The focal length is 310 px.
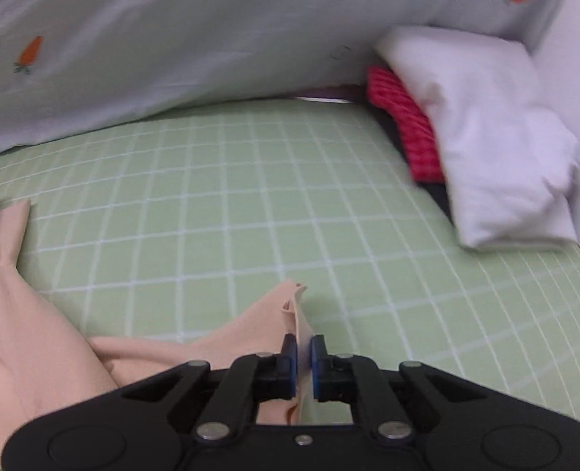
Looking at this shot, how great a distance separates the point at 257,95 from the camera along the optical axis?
37.1 centimetres

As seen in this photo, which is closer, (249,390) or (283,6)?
(249,390)

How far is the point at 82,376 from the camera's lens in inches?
5.37

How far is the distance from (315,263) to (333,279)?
21mm

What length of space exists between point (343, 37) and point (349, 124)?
161 millimetres

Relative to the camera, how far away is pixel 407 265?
0.249m

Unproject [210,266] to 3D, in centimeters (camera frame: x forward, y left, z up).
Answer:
(24.1, 6.3, -2.4)

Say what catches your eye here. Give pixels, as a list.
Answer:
- white pillow (491, 143)
- red cloth (412, 122)

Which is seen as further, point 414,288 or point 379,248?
point 379,248

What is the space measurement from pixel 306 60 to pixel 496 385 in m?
0.367

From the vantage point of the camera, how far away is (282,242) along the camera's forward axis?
0.869 feet

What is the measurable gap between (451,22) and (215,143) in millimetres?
328

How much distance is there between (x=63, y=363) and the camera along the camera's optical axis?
0.140m

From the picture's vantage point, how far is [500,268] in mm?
250

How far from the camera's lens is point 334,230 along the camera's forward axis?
0.909ft

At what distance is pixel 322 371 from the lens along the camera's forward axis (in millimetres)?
90

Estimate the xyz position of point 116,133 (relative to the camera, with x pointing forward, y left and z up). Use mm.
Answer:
(419, 275, 167)

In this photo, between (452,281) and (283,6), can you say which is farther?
(283,6)
